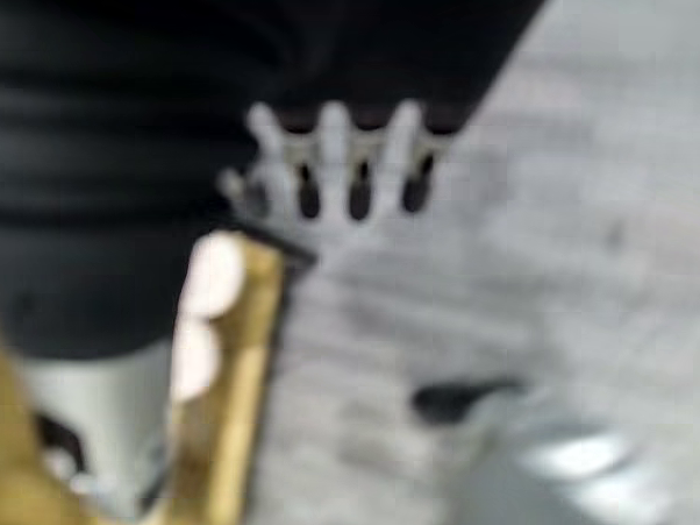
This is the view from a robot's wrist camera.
Which is closer to where the photo was taken from, the surface at (327, 72) or the surface at (365, 357)? The surface at (327, 72) sits closer.
the surface at (363, 348) vs the surface at (320, 54), which is further away The surface at (363, 348) is further away.
Am I right that the surface at (598, 224) is closer to the camera than the surface at (154, 144), or not? Return a boolean. false
Estimate the real-world distance between the surface at (154, 144) and the surface at (365, 357). approx 61.8 centimeters
I need to know: is the surface at (573, 187) over 100 centimeters from the camera? Return a boolean. false
